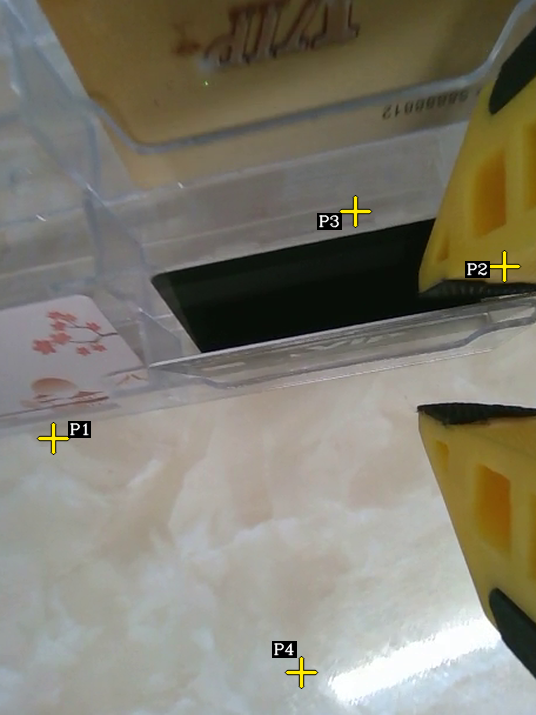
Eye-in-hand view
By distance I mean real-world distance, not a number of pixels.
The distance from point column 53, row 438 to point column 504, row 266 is 14.4 centimetres.
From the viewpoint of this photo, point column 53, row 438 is 15.5 centimetres away.
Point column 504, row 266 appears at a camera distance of 6.6 centimetres.
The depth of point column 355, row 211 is 14.7 centimetres.
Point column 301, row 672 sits 14.4 centimetres from the camera.
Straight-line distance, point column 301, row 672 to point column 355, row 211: 14.6 centimetres.
